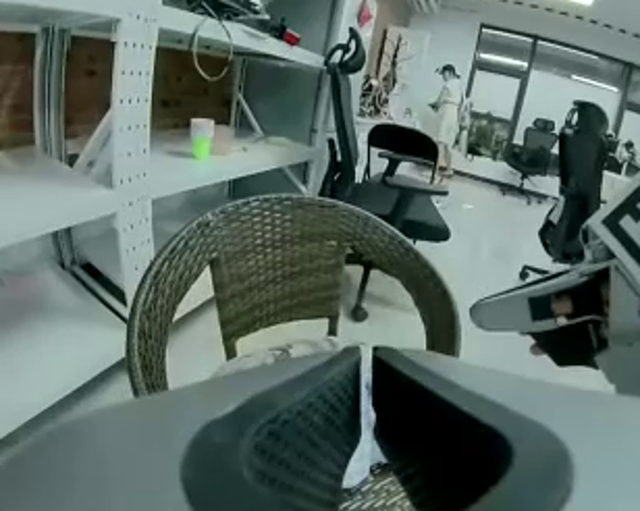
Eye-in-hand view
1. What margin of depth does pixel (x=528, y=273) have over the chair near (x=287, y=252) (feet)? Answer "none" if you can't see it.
It's 3.9 feet farther away.
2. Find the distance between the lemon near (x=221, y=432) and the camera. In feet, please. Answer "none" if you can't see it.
none
